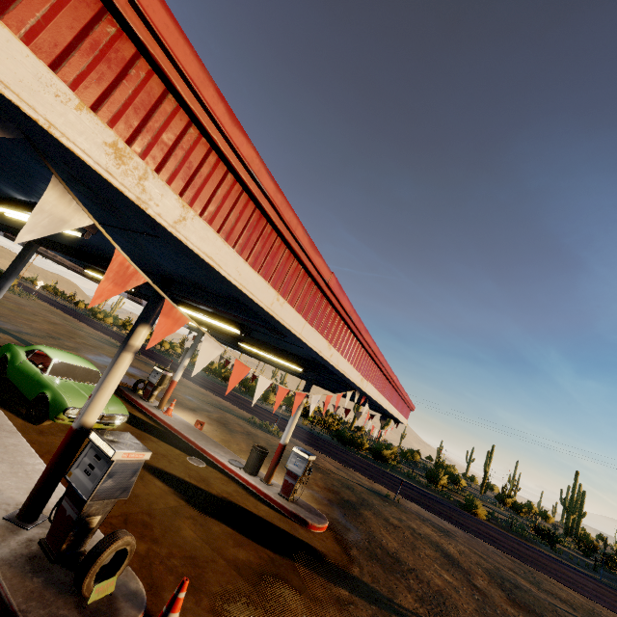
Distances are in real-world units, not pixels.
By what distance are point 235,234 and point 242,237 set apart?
0.24 feet

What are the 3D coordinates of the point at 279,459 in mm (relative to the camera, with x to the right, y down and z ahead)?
(-1038, 5326, 10891)

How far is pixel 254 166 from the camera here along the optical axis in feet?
6.86

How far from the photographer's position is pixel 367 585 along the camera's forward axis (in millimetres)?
7527

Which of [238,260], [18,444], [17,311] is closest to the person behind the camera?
[238,260]

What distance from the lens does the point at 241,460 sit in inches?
472

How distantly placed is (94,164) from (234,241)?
0.97m

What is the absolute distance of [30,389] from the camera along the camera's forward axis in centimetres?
831

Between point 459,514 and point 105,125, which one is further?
point 459,514

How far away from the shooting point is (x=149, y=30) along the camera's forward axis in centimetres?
140

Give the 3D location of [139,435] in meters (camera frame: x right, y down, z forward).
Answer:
(-5.66, 4.24, 10.31)

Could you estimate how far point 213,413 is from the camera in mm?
18750

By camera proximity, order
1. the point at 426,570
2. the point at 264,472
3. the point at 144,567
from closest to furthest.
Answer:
the point at 144,567 < the point at 426,570 < the point at 264,472

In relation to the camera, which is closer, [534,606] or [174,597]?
[174,597]

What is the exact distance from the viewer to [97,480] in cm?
421

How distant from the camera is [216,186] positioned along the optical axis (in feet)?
6.57

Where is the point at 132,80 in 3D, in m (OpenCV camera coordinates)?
(-0.83, -1.08, 1.46)

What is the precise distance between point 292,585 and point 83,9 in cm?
845

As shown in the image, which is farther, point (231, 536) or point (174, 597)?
point (231, 536)

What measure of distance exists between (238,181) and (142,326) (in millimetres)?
4019

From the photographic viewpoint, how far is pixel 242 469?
1095cm

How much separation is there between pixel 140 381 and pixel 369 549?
1185 centimetres

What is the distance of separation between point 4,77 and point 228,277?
4.58 feet
